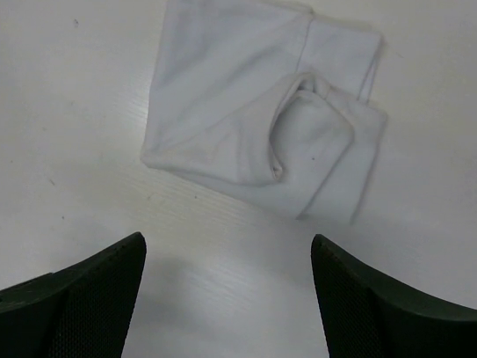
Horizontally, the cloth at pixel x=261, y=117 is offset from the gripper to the right.
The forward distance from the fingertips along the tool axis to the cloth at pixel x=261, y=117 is 14.6 centimetres.
